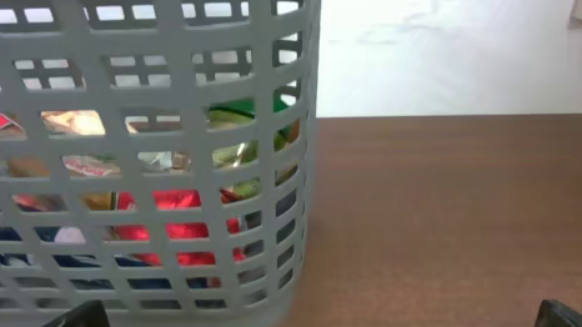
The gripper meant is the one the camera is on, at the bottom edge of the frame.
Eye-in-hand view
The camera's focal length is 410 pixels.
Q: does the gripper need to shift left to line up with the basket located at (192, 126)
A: Yes.
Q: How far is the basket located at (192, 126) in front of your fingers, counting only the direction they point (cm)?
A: 10.2
